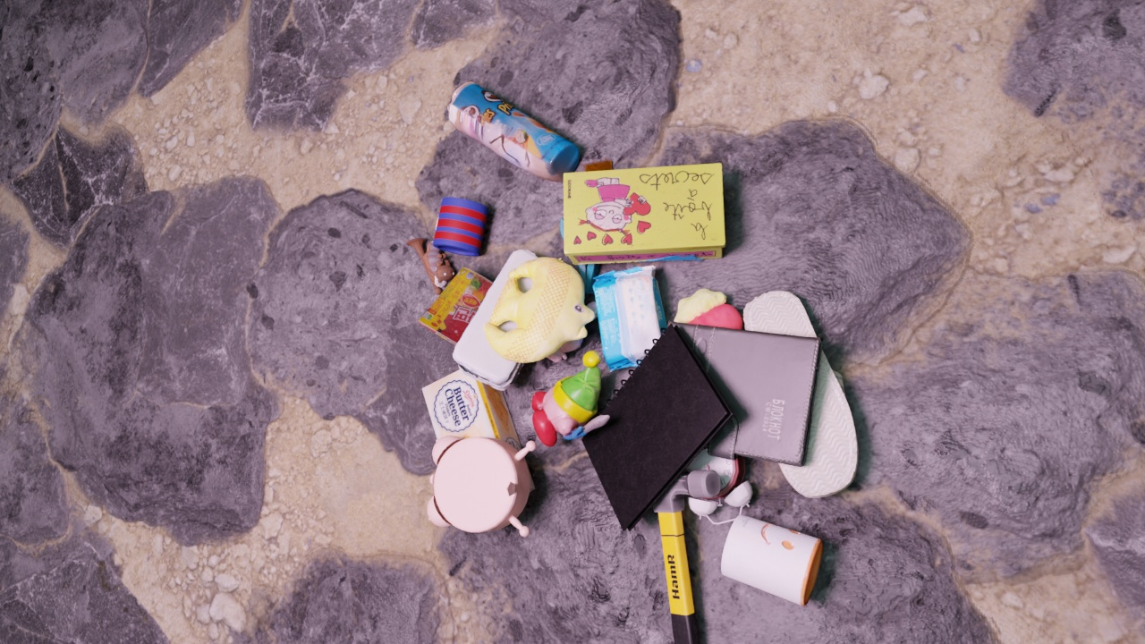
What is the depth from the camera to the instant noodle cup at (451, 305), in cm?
126.5
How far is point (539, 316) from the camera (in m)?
1.14
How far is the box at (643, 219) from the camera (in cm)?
114.3
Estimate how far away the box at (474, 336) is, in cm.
122.4
